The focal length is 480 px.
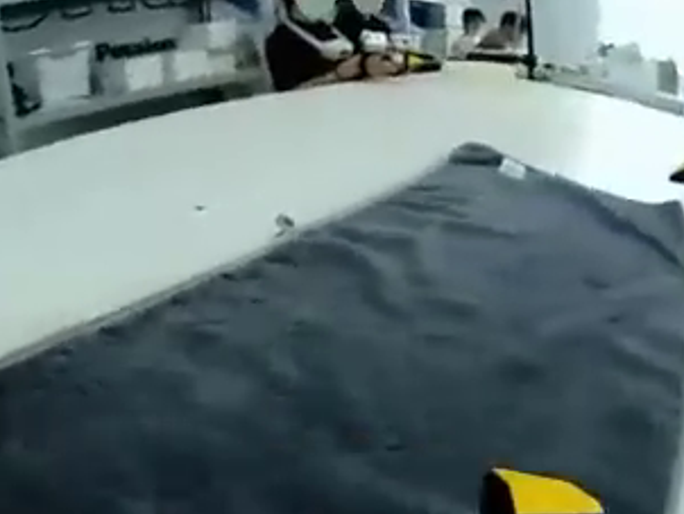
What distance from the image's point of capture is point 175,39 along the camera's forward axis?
8.784 ft

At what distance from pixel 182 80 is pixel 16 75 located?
0.894 metres

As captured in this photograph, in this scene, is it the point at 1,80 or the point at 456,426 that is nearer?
the point at 456,426

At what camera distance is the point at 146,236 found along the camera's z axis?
16.03 inches

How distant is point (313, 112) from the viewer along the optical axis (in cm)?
95.5

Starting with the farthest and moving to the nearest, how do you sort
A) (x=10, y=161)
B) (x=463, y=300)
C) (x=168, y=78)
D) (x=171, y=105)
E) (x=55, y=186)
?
(x=171, y=105), (x=168, y=78), (x=10, y=161), (x=55, y=186), (x=463, y=300)

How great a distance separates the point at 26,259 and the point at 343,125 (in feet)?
1.965

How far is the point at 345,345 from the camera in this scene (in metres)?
0.268

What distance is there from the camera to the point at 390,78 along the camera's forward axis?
1579 mm

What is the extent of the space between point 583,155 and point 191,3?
276.5 cm

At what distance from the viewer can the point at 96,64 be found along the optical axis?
7.532 ft

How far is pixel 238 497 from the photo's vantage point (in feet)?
0.559

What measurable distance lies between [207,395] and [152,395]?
2.8cm

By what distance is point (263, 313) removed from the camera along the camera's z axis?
293 mm

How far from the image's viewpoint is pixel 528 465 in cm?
19.4

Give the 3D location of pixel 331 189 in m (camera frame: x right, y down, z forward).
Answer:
(-0.010, -0.074, 0.525)

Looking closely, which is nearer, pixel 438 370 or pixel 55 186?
pixel 438 370

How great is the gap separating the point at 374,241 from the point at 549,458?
233 mm

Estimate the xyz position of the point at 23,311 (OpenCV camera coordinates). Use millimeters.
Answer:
(-227, 40, 291)

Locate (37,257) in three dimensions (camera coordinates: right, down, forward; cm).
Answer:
(-26.9, -0.1, 36.7)

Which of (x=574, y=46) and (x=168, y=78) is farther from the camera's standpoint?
(x=574, y=46)

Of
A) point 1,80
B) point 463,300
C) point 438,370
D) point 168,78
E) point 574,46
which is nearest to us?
point 438,370

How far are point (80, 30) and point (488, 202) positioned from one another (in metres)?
2.598
